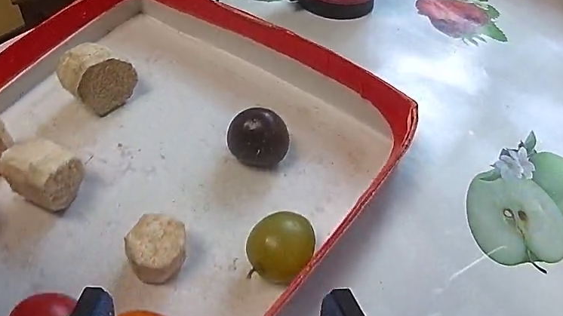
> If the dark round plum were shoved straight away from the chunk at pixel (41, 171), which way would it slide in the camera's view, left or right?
right
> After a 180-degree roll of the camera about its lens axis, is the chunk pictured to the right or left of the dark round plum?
right
